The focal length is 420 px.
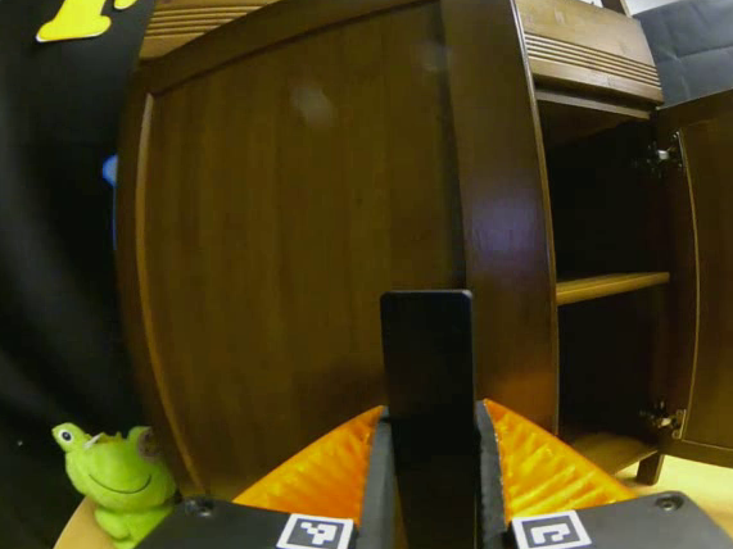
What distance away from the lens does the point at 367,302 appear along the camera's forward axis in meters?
0.168

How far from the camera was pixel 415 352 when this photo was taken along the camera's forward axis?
123mm

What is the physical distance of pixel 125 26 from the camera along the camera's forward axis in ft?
1.859

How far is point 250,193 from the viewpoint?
7.62 inches

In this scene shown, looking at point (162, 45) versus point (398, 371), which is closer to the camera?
point (398, 371)

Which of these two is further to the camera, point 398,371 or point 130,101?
point 130,101

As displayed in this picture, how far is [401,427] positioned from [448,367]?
0.028 m

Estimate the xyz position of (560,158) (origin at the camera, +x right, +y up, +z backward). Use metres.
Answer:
(0.301, 0.202, -0.564)

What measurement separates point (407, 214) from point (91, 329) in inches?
27.61

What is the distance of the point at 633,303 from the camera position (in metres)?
0.459

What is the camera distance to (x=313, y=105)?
0.174 meters

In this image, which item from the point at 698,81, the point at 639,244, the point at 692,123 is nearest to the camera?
the point at 692,123

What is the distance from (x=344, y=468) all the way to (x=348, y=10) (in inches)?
8.47

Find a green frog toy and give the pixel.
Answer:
(117, 476)

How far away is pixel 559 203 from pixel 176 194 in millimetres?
561

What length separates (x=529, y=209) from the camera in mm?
128

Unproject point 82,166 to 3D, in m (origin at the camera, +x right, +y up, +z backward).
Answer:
(-0.517, 0.192, -0.584)

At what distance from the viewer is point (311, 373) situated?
0.185 meters
